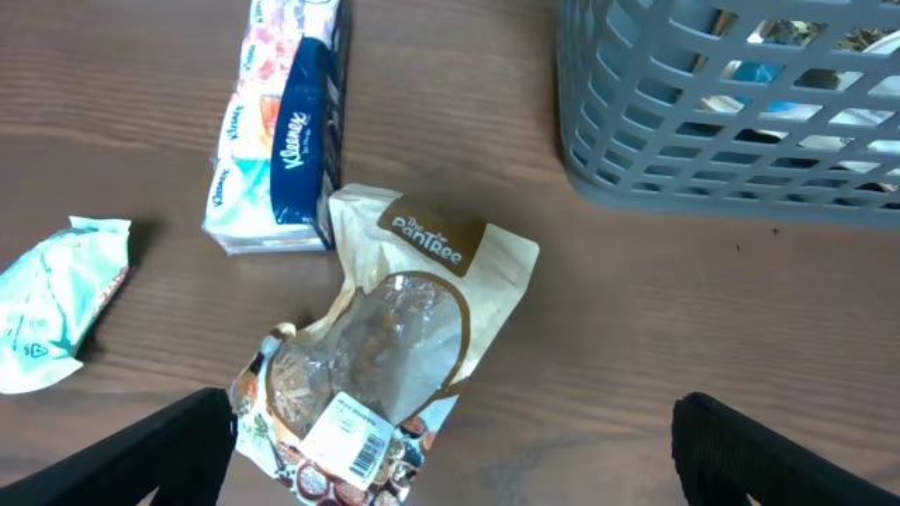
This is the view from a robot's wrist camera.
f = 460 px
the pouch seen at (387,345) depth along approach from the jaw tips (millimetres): 163
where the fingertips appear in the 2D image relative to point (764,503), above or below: above
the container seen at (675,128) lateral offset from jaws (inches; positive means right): 5.1
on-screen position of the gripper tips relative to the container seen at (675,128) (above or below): below
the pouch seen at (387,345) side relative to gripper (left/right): left
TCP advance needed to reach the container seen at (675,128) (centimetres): 19.7
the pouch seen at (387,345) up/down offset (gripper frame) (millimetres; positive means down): 107
